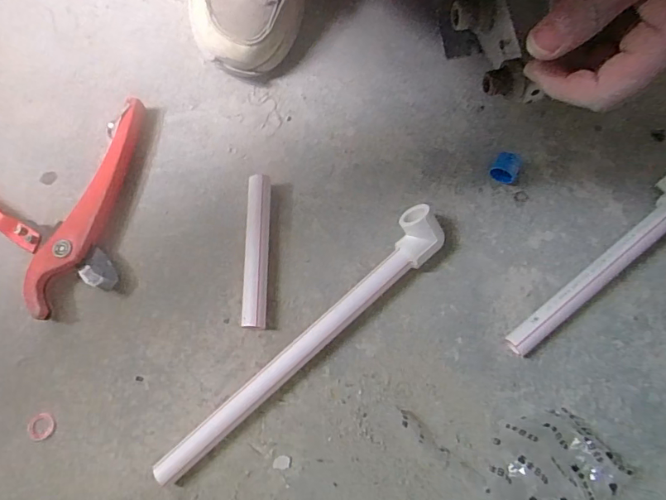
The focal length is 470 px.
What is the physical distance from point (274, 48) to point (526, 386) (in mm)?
391

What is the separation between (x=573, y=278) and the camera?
0.41m

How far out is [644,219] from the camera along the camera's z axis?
42.6 cm

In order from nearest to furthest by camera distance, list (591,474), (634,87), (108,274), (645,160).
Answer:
(634,87) < (591,474) < (108,274) < (645,160)

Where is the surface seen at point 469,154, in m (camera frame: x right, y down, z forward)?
(0.133, -0.093, 0.453)

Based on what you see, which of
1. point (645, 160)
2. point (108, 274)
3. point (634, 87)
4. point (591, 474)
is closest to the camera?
point (634, 87)

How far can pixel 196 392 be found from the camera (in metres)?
0.39

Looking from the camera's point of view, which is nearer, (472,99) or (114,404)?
(114,404)

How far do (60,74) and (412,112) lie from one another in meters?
0.36

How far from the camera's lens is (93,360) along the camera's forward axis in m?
0.40

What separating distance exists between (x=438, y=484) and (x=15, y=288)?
39.9 centimetres

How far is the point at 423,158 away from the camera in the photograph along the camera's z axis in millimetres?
451

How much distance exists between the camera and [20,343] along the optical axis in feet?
1.32

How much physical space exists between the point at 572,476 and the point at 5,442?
45.3cm

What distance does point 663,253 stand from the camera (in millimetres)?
451

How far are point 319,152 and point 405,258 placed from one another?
0.14 m

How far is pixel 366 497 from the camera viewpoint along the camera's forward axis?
0.37 meters

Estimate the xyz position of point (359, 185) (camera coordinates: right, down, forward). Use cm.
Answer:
(2.5, -6.1, 44.4)

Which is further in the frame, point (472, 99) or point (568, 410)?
point (472, 99)

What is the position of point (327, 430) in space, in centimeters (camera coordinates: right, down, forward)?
(-0.5, 14.8, 38.5)

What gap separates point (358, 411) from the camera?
0.39 m

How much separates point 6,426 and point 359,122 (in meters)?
0.41
